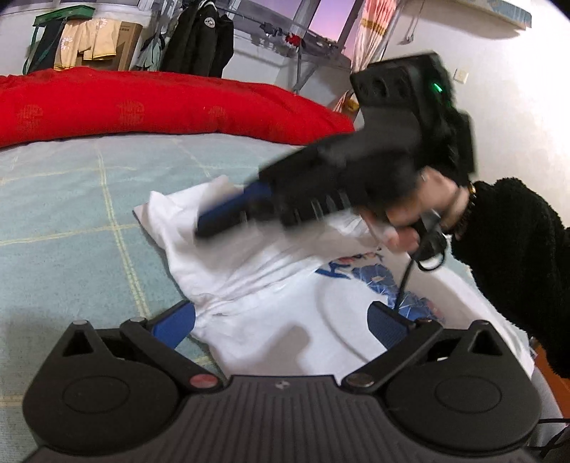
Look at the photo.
[request] Looking at this photo, what's the depth of the long red quilt at (160,107) in inches? Return JSON.
[reply] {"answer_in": 16}
[request] Distance, the white shirt at (271,303) to the long red quilt at (160,107) in inches? Return JSON.
[reply] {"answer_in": 17}
[request] What's the depth to the pale green bed sheet at (64,221) in inches? Return JSON.
[reply] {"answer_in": 7}
[request] How much more distant from the viewpoint is the point at (346,72) than the white shirt at (271,303) in inches? Return JSON.
[reply] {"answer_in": 61}
